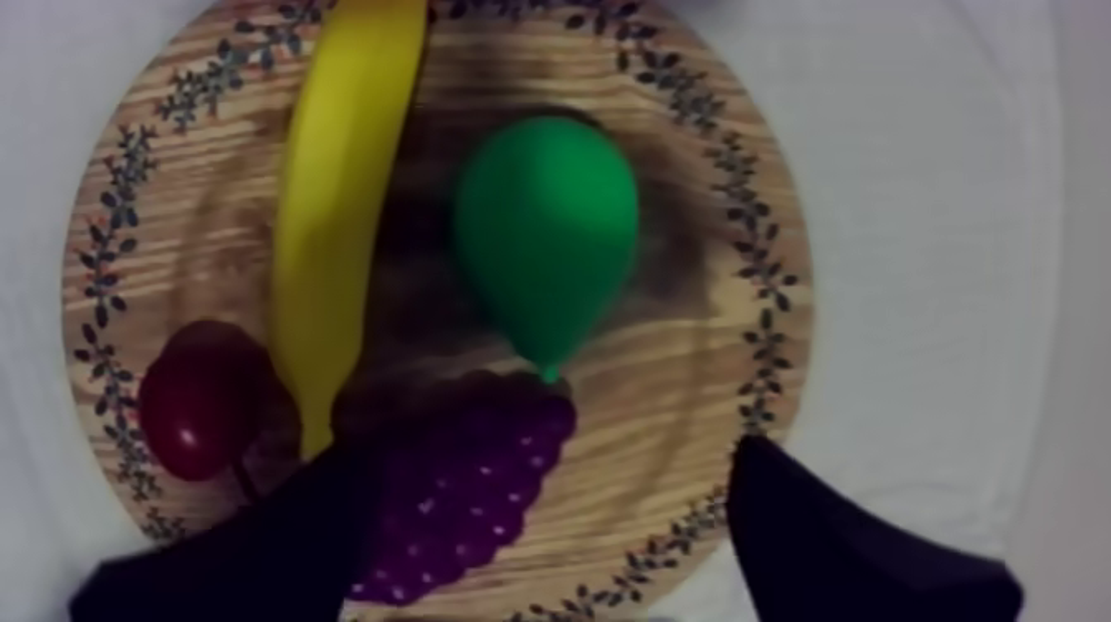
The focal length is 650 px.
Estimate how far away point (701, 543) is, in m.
0.286
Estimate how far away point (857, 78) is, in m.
0.255
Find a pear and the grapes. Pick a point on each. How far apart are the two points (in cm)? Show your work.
Pear: pixel (546, 224), depth: about 19.1 cm
Grapes: pixel (453, 480), depth: about 21.4 cm
Difference across the image: about 9.1 cm
Depth difference = 21.4 - 19.1 = 2.3 cm
Distance = sqrt(difference across the image^2 + depth difference^2) = sqrt(9.1^2 + 2.3^2) = 9.4 cm
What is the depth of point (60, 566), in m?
0.225
